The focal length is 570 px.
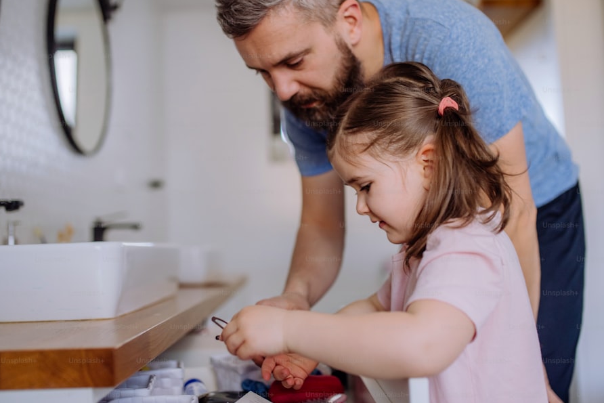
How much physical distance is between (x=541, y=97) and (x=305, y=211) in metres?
1.72

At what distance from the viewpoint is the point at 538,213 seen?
1270 millimetres

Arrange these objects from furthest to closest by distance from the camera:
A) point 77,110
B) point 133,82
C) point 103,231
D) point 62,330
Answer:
point 133,82 → point 77,110 → point 103,231 → point 62,330

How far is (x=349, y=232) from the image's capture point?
3565 millimetres

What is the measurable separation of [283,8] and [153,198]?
239 cm

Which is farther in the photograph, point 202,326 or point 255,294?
point 255,294

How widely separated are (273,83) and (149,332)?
0.59 meters

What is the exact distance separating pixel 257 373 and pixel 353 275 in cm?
243

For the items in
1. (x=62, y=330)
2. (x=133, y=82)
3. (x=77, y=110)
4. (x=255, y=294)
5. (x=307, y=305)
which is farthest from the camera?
(x=255, y=294)

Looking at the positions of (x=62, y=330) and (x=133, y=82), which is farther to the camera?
(x=133, y=82)

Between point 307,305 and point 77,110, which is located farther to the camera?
point 77,110

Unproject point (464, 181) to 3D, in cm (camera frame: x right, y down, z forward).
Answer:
(25, -3, 88)

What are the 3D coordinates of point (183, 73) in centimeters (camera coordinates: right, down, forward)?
(-77, -84, 371)

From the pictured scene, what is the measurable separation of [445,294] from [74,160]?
169 centimetres

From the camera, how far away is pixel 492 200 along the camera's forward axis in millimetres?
909

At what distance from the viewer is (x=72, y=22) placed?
6.61 ft

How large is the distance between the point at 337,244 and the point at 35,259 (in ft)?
2.20

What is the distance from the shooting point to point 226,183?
365cm

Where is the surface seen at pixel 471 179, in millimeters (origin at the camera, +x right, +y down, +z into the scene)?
(264, -34, 893)

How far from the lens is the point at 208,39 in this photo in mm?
3740

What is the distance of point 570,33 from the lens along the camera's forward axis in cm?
232

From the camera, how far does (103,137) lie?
2417 mm

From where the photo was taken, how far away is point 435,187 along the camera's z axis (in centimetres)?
88
